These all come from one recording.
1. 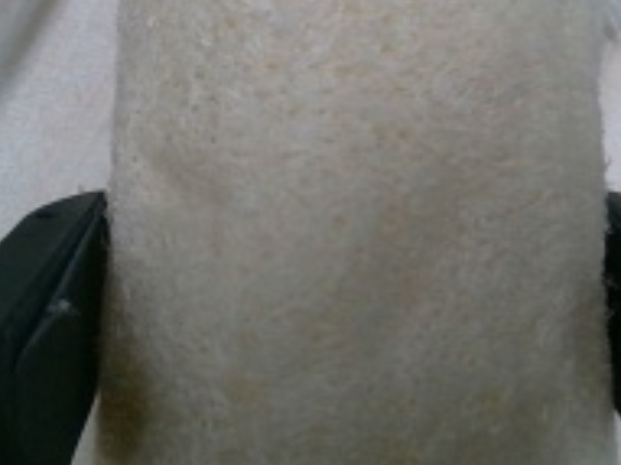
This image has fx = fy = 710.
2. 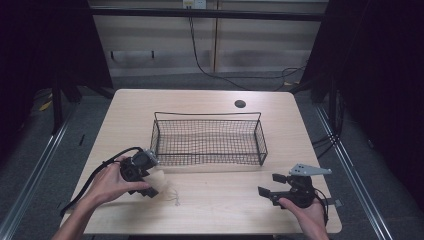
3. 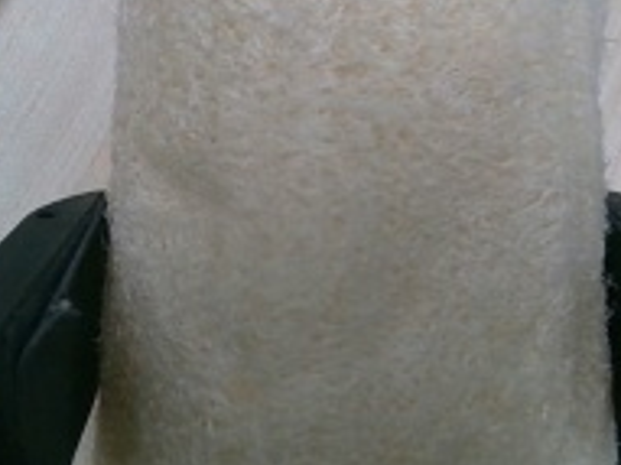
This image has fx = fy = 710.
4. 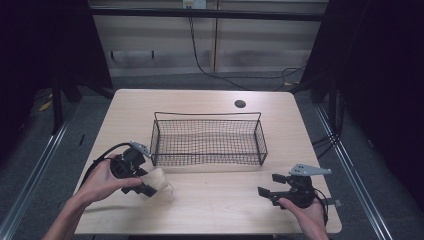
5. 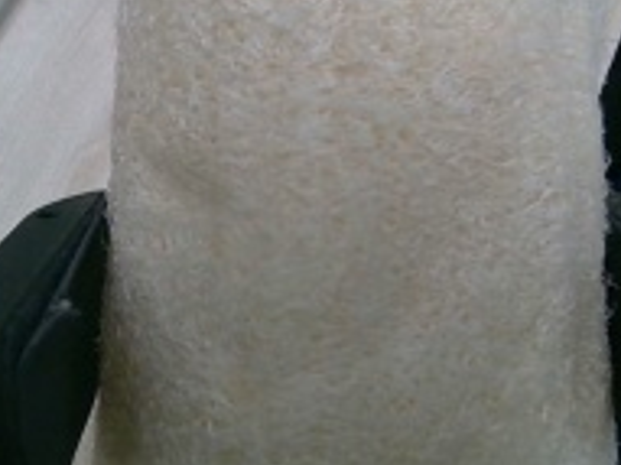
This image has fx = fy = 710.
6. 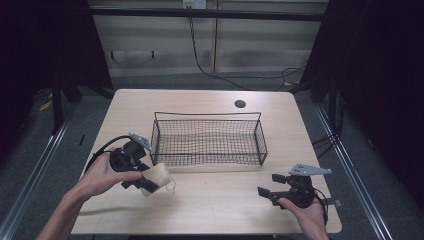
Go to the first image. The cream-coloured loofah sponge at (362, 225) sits 72 mm from the camera.
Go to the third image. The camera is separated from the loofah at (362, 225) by 73 mm.
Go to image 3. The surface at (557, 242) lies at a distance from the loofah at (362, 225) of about 22 mm.
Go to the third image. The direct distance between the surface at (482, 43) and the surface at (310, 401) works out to 41 mm.
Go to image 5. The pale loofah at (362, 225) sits 73 mm from the camera.
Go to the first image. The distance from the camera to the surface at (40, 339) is 69 mm.
